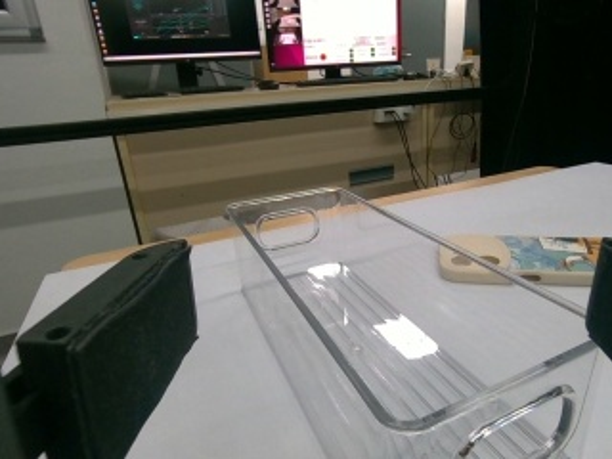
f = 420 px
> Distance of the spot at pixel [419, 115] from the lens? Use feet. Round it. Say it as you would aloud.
Six feet
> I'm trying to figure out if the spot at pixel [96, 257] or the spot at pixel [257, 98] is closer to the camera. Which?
The spot at pixel [96, 257]
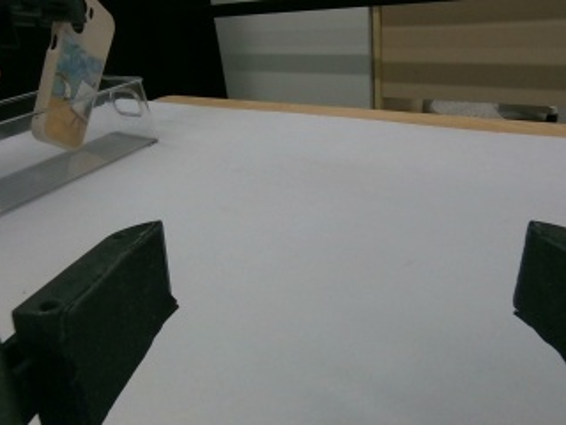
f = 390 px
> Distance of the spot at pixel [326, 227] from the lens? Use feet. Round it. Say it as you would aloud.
One foot
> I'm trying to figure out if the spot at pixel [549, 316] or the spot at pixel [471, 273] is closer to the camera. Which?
The spot at pixel [549, 316]
